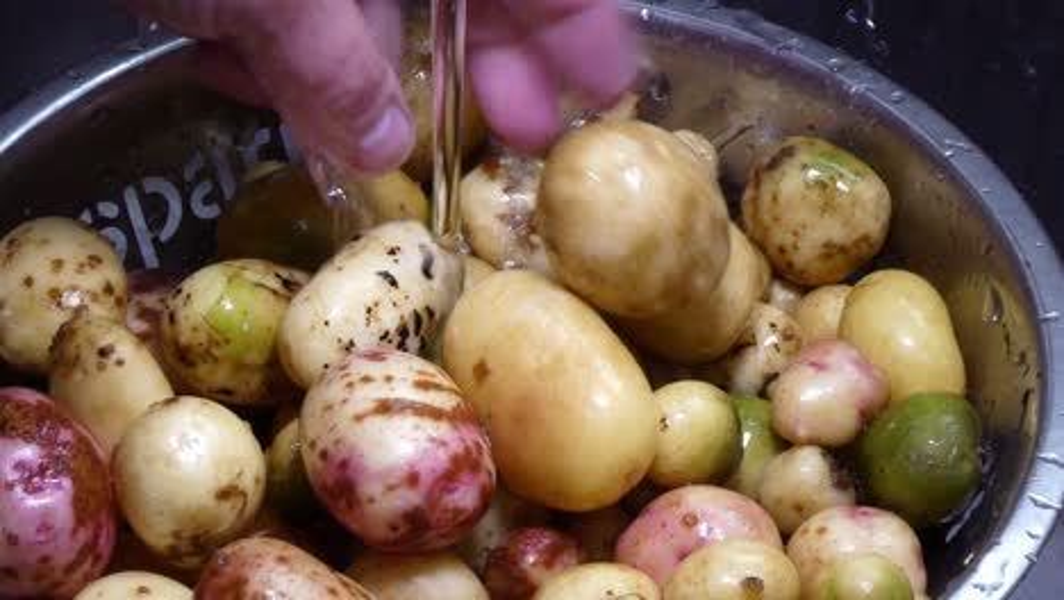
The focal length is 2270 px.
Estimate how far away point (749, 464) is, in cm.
56.8
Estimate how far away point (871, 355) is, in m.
0.574
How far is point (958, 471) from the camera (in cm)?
53.5
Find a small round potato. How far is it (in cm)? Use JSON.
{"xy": [633, 219], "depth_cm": 53.5}
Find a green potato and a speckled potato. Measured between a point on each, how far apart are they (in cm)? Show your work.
Green potato: pixel (921, 457), depth ≈ 53.7 cm
Speckled potato: pixel (551, 392), depth ≈ 52.6 cm
Difference in the image plane ≈ 8.9 cm
Depth difference = 53.7 − 52.6 = 1.1 cm
Straight-line distance = √(difference in the image plane² + depth difference²) = √(8.9² + 1.1²) = 9.0 cm
